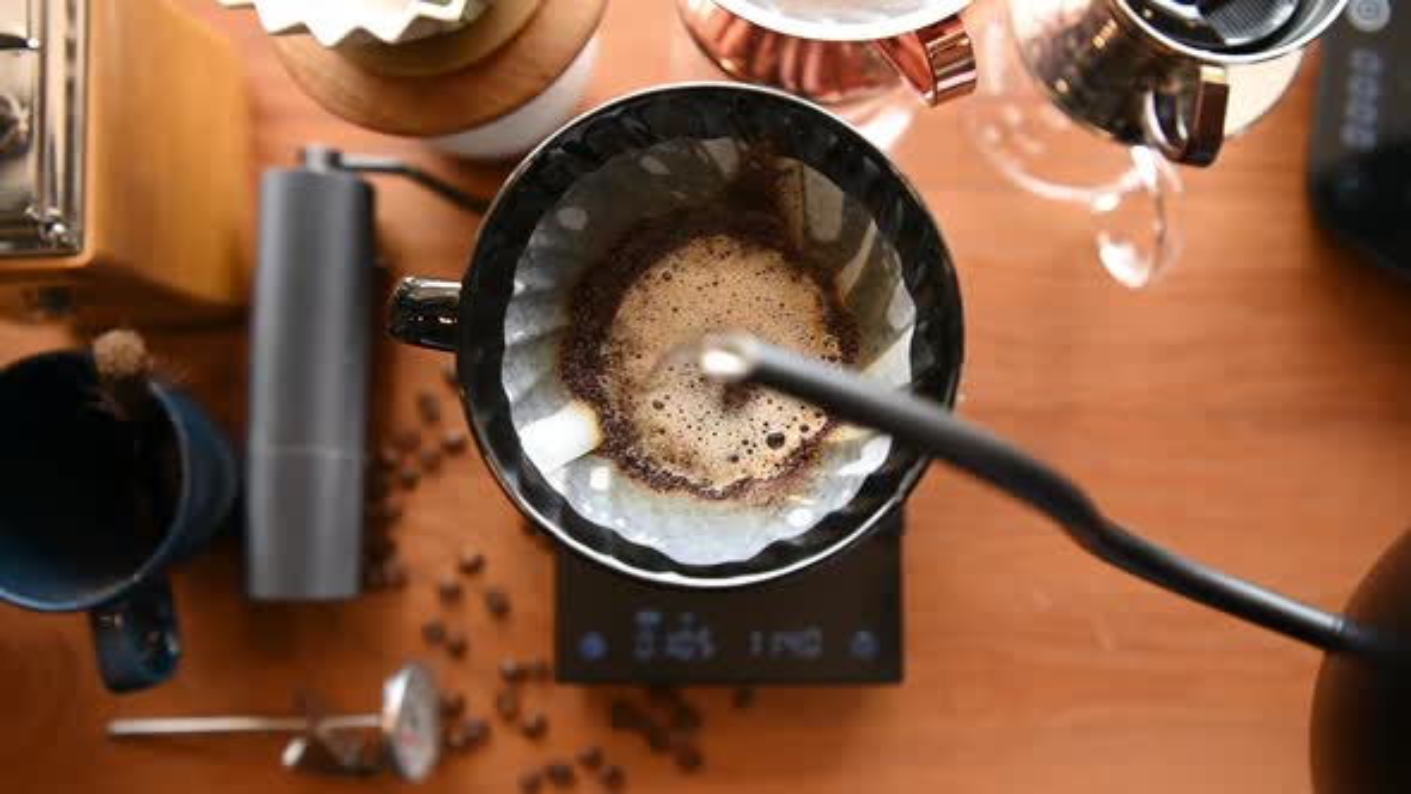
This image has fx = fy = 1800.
In this picture, how far from the camera is the dripper handle at (1189, 118)? 52.5 centimetres
How far does the spot at pixel (113, 92) lie from the point of view of this shot? 52.0 centimetres
Estimate how far from the lens the digital coffee scale at (737, 625) is. 58.5 centimetres
Estimate the camera's range to the white paper filter at (575, 422). 52.0 centimetres
